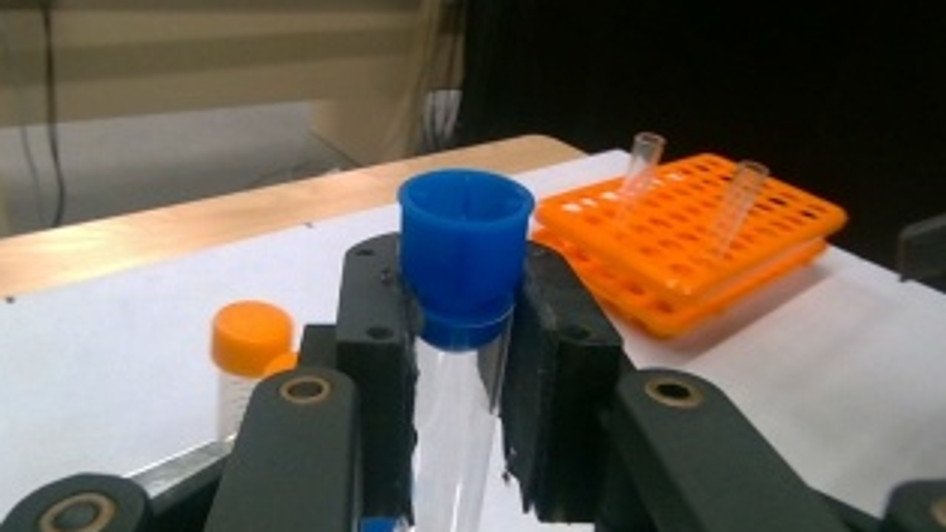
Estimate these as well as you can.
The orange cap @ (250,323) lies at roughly 16.8 centimetres from the camera.
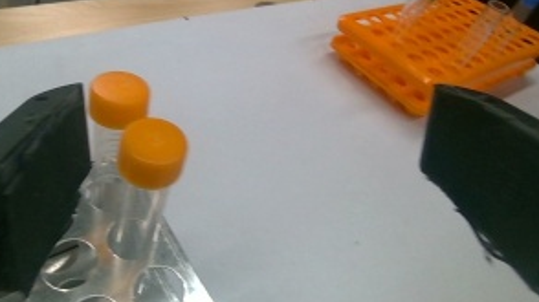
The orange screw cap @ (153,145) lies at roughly 11.8 centimetres from the camera.
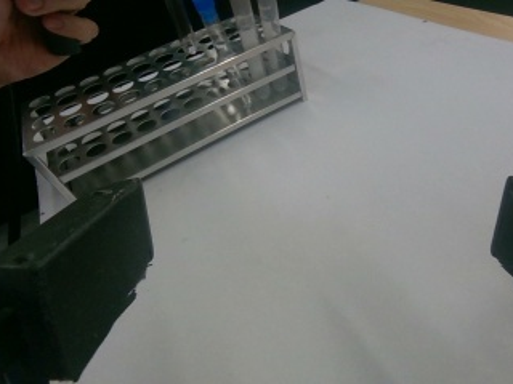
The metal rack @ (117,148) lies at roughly 29.5 centimetres from the camera.
